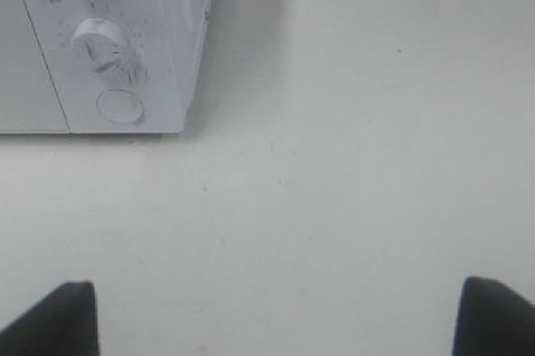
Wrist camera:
I need the microwave at (35,1) at the round button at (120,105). Do I move it left or right in the picture? right
Is the round button too wide to be grasped by fingers that can open only to 5 cm? No
quick one: in the image, would the microwave at (35,1) go down or up to get to the round button? down
